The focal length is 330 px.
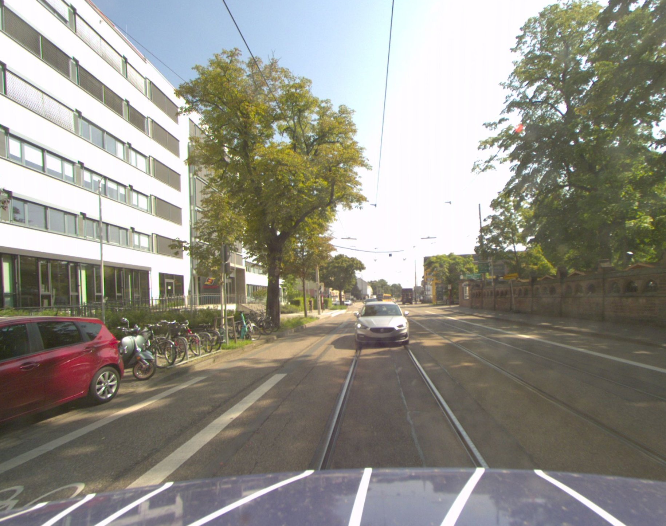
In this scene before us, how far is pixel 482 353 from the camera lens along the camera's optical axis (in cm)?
870

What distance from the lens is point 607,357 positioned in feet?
24.2

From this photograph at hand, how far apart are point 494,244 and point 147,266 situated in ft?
93.2

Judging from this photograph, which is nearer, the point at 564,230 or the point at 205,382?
the point at 205,382

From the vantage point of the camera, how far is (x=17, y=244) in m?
18.3

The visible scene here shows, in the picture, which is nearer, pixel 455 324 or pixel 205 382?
pixel 205 382

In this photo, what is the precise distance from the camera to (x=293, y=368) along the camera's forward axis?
8318 mm

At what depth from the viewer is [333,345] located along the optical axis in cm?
1194

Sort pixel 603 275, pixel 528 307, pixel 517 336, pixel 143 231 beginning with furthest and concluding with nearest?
1. pixel 143 231
2. pixel 528 307
3. pixel 603 275
4. pixel 517 336

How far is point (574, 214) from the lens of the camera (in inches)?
827

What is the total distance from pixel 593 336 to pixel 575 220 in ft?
38.9

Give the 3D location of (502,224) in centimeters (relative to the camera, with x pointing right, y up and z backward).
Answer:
(1520, 339, -2857)

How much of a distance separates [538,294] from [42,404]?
2351 cm

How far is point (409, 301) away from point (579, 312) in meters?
61.7

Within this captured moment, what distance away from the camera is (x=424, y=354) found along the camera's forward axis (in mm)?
9031

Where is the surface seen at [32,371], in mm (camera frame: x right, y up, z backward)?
(-3954, -1473, -4735)

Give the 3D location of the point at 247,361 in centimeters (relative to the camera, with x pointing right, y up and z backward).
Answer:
(-245, -291, -979)

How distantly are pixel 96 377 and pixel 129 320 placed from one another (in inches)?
403

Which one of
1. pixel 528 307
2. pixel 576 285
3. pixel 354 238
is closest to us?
pixel 576 285

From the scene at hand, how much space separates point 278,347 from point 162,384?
546 centimetres

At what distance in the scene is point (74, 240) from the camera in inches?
846

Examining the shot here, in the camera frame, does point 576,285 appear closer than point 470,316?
Yes

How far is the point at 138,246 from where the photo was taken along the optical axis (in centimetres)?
2813
